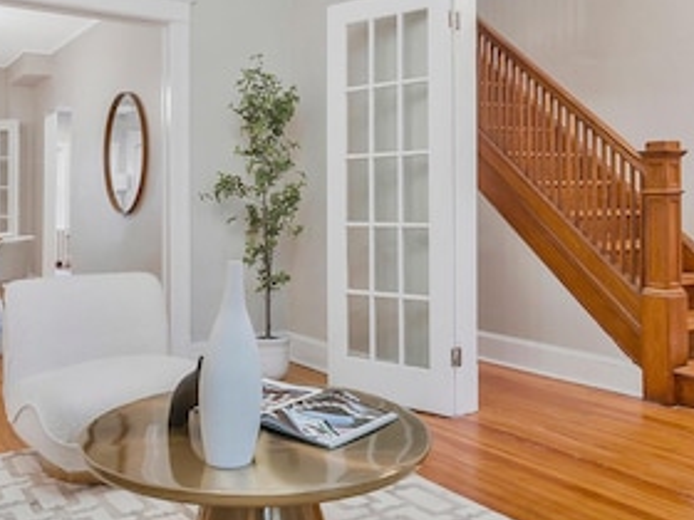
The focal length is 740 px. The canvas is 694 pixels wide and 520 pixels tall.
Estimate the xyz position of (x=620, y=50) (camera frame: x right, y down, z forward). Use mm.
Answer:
(1930, -1491, 5178)

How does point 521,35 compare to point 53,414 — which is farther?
point 521,35

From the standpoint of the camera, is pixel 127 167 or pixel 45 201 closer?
pixel 127 167

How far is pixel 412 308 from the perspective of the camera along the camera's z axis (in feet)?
12.2

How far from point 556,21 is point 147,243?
3.53m

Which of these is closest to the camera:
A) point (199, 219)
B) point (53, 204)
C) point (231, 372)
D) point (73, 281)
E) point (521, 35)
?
point (231, 372)

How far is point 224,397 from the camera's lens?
1665mm

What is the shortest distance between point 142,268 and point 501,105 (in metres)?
2.96

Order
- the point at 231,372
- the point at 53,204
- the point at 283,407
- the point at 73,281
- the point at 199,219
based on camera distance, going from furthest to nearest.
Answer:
the point at 53,204 → the point at 199,219 → the point at 73,281 → the point at 283,407 → the point at 231,372

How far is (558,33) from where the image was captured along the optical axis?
17.9 ft

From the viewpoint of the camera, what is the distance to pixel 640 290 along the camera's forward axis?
4044 millimetres

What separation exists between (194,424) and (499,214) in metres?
3.15

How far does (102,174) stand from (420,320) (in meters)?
3.97

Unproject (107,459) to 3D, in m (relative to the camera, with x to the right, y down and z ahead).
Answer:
(-0.56, 0.46, 1.73)

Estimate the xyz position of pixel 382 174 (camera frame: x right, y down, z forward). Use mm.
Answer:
(181, -451, 3808)

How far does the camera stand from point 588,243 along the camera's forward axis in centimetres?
427

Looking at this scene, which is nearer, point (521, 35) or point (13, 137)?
point (521, 35)

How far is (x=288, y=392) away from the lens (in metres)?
2.30

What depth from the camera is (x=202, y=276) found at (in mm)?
4419

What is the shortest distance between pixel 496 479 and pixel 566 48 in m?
3.71

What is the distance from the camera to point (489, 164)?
4.77 metres

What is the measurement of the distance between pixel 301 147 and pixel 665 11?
8.74 ft

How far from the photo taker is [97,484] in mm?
2687
